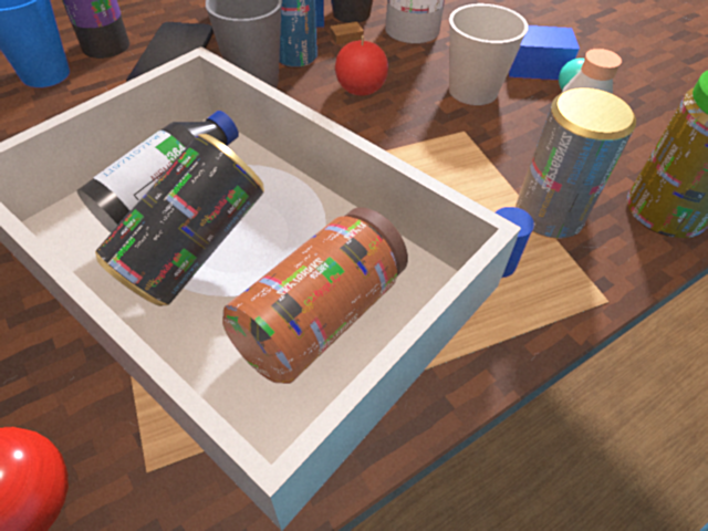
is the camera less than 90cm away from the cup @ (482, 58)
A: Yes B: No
A
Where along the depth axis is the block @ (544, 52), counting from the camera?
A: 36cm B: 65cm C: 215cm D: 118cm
B
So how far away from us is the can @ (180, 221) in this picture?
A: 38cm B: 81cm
A
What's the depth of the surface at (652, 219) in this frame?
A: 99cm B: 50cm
B
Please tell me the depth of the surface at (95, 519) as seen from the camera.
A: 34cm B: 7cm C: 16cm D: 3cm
A
